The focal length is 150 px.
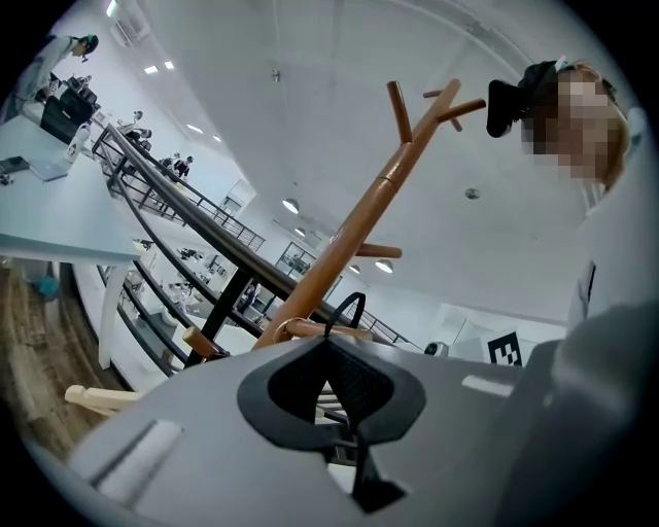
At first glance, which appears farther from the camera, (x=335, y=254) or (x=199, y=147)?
(x=199, y=147)

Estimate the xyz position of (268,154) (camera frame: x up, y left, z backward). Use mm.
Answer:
(2761, 1526, -3426)

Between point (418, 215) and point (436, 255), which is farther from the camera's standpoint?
point (436, 255)

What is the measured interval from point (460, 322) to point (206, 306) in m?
7.37

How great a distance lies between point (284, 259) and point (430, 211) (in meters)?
5.74

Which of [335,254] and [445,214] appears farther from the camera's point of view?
[445,214]

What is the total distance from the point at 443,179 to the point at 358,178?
5.738 ft

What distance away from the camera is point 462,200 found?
6.693 feet

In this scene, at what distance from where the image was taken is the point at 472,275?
2.87m

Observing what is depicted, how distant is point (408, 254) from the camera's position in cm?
423.1

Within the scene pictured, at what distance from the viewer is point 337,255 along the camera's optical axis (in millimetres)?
162

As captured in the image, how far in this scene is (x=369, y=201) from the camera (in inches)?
6.53

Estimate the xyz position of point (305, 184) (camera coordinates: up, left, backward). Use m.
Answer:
(2.301, 0.659, -4.361)

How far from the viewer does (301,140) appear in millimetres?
2902

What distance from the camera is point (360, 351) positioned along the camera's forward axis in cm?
8.1

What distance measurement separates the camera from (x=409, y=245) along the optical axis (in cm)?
392.0

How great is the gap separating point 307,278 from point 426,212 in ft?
11.35

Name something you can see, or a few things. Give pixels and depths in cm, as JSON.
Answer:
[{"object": "short brown peg", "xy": [310, 330], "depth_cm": 14.0}]
